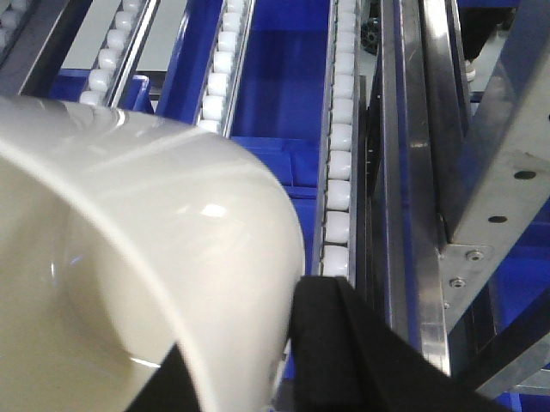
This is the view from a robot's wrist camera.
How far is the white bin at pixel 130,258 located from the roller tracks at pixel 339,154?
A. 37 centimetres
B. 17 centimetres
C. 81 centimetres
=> A
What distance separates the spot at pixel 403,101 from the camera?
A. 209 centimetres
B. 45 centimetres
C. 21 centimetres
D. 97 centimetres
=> B
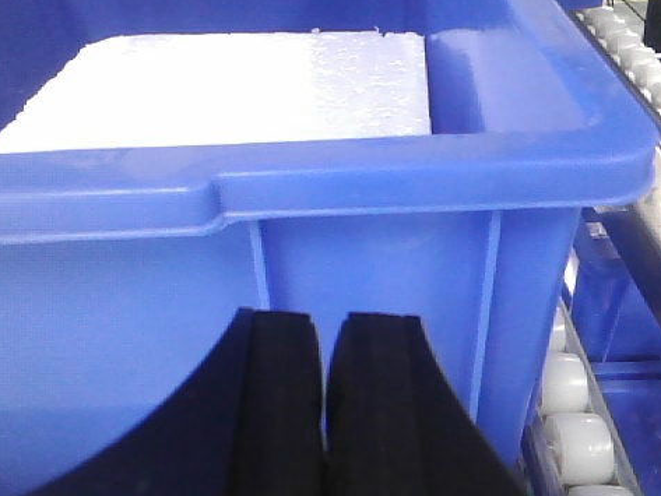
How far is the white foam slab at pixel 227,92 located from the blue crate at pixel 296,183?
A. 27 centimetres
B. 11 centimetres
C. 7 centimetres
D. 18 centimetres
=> A
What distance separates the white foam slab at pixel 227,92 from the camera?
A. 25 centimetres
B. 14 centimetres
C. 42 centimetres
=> C
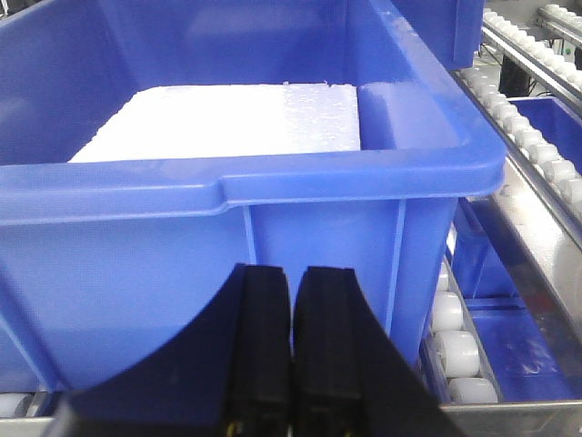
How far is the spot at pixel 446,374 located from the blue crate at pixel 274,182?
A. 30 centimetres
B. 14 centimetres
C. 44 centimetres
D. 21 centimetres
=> D
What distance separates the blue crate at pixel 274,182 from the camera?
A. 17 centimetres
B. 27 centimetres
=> A
